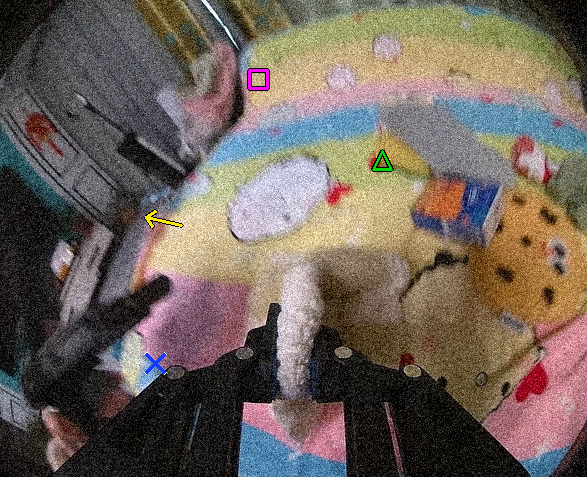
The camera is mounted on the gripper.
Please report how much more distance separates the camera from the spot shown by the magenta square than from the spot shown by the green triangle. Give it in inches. 9.9 in
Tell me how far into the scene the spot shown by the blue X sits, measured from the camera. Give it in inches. 8.5 in
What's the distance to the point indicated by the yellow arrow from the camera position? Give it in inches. 63.3 in
